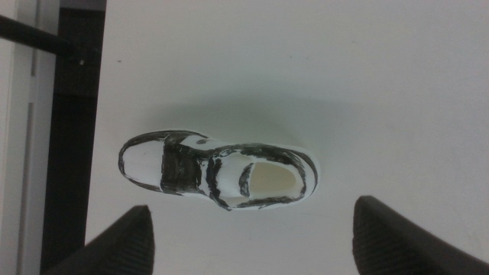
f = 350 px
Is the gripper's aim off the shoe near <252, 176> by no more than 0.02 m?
No
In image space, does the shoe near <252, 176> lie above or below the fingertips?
Above
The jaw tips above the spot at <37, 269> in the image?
Yes
